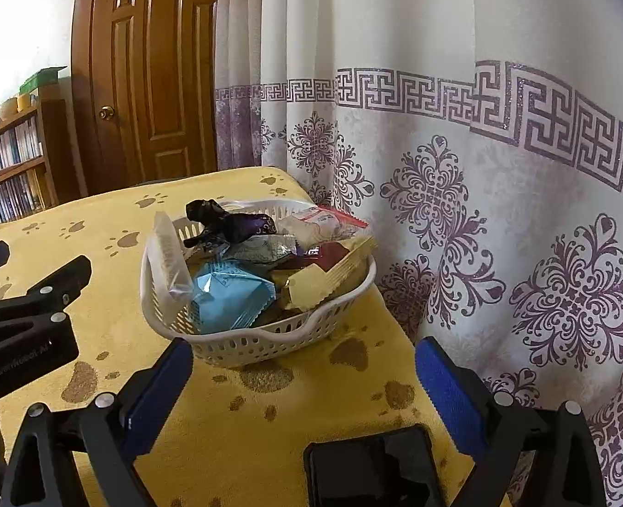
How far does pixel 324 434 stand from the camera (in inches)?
6.17

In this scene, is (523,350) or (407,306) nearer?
(523,350)

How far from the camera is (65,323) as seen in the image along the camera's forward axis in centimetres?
7.2

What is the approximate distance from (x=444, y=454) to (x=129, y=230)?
47.1 centimetres

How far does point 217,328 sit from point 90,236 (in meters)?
0.363

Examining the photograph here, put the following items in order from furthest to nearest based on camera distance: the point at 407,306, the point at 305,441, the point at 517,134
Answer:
1. the point at 407,306
2. the point at 305,441
3. the point at 517,134

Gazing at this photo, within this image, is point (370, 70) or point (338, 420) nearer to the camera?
point (338, 420)

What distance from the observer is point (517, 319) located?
18.1cm

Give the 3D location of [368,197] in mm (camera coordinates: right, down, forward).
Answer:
(70, -69, 338)

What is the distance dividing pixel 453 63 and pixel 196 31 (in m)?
1.312

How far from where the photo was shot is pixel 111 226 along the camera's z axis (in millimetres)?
383

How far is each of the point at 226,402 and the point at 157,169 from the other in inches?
54.99

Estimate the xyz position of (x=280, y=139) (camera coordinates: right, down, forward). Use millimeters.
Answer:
(-82, -309, 720)

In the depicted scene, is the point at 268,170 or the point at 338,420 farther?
the point at 268,170

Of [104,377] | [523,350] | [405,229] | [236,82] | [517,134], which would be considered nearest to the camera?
[517,134]

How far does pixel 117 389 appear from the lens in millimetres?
167

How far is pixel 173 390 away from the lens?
0.085 meters

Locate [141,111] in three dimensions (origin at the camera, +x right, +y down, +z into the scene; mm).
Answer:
(-819, -699, 1066)

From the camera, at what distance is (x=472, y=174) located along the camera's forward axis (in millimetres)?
156

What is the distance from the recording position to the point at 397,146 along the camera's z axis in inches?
11.95

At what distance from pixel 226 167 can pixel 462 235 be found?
42.11 inches

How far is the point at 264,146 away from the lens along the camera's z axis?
741mm

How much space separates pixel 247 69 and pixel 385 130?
80.7 cm
